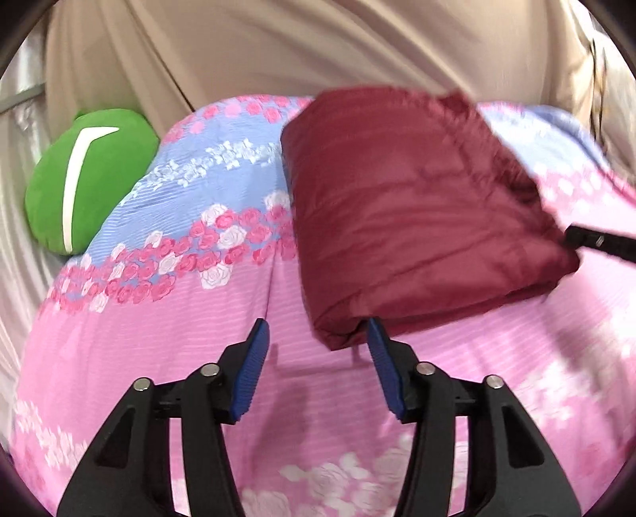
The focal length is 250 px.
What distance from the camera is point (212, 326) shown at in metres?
0.19

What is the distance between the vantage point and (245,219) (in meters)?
0.29

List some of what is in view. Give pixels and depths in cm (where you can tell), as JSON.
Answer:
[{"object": "folded jacket", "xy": [417, 207], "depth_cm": 15.3}, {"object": "green cushion", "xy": [92, 179]}]

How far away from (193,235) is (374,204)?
0.768 ft

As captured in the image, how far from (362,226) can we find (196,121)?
435mm

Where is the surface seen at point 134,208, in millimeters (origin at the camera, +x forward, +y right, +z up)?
(340, -328, 92)

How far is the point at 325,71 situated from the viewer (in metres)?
0.39

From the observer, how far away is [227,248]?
258 millimetres

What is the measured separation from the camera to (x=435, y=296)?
0.13 metres

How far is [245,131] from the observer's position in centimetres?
39.6

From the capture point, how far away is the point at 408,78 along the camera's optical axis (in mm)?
404

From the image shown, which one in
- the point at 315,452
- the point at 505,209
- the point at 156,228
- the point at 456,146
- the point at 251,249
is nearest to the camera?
the point at 315,452

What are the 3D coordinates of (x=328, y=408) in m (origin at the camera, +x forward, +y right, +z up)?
(0.132, 0.007, -0.093)

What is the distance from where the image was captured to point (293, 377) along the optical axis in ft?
0.49

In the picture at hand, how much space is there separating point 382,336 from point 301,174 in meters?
0.17

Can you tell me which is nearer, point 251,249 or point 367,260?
point 367,260

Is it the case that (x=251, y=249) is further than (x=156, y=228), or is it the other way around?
(x=156, y=228)

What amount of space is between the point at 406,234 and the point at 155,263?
0.29 meters
